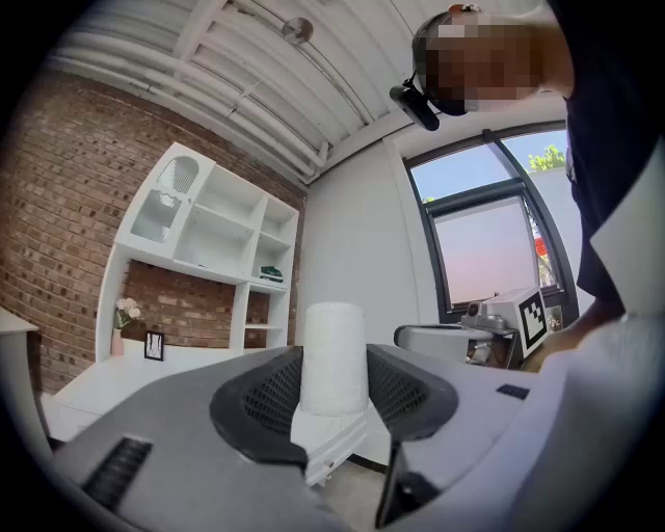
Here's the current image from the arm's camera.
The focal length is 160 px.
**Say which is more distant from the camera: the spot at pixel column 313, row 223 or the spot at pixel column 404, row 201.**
spot at pixel column 313, row 223

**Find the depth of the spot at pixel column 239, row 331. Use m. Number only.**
0.79

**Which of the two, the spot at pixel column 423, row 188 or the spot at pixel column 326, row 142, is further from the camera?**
spot at pixel column 326, row 142

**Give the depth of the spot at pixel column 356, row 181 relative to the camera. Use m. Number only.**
1.48

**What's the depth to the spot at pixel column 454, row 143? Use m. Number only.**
1.20

